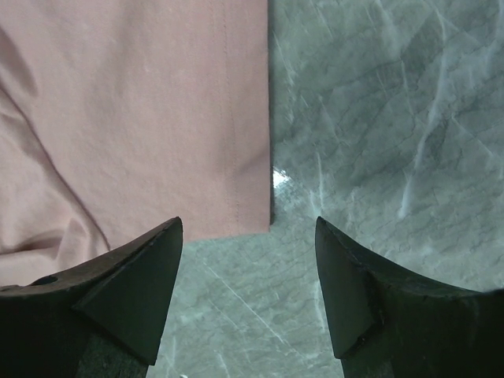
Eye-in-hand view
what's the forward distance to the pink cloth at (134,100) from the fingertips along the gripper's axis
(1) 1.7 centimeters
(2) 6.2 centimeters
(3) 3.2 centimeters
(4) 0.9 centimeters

2

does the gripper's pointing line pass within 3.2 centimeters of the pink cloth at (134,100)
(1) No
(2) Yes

1

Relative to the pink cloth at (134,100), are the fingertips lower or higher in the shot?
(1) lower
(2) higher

1

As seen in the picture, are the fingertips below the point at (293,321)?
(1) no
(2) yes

1

